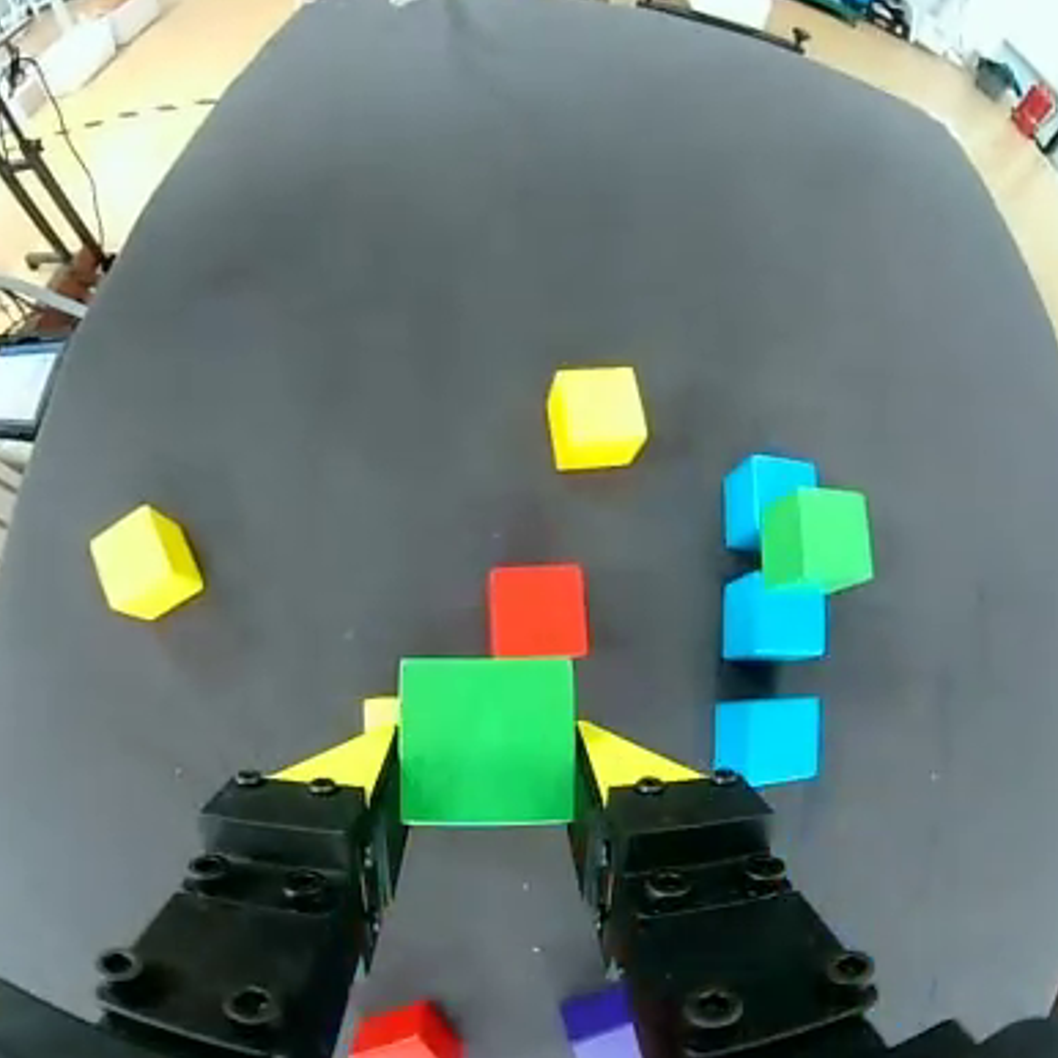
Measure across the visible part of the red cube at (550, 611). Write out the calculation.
Real size ~ 3.1 cm
Edge pixels: (489, 611), (585, 611)
Apparent size = 585 - 489 = 96 px
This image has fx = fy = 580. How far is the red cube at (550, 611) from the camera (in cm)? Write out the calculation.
Depth = focal length * real size / apparent size = 580 * 3.1 / 96 = 18.7 cm
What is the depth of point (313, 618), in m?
0.21
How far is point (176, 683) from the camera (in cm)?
19.6
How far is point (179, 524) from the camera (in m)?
0.21
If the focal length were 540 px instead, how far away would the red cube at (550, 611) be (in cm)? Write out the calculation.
Depth = focal length * real size / apparent size = 540 * 3.1 / 96 = 17.4 cm
